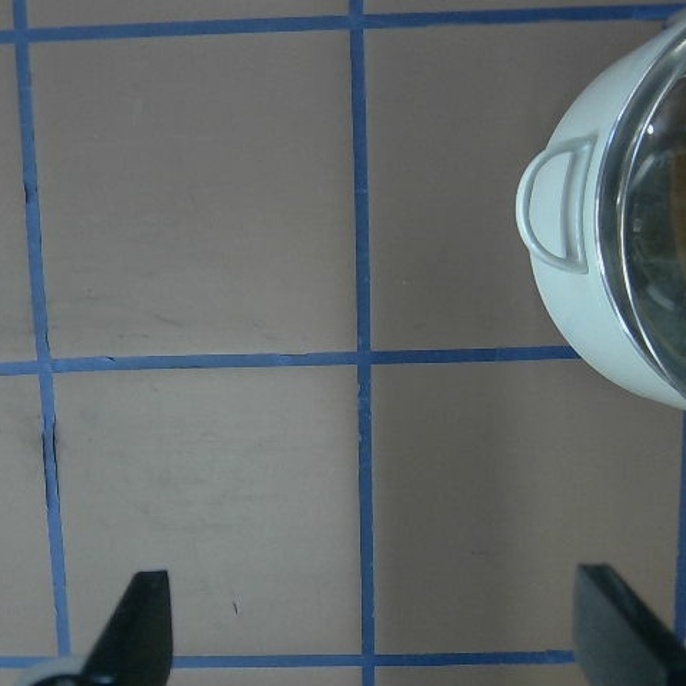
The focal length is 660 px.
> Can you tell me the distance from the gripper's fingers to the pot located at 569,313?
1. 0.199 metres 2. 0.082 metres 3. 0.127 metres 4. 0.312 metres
4
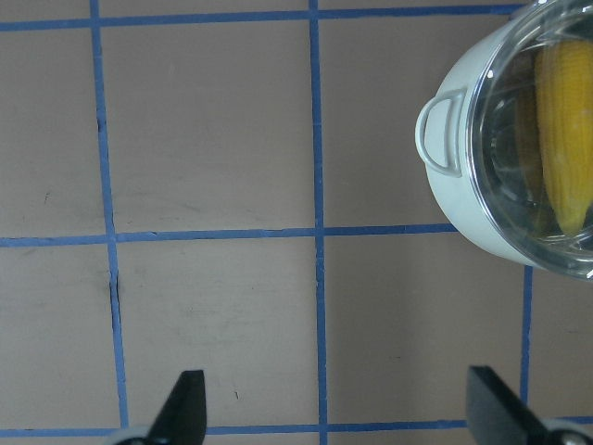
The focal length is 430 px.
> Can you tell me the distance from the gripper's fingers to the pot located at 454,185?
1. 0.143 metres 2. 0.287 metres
2
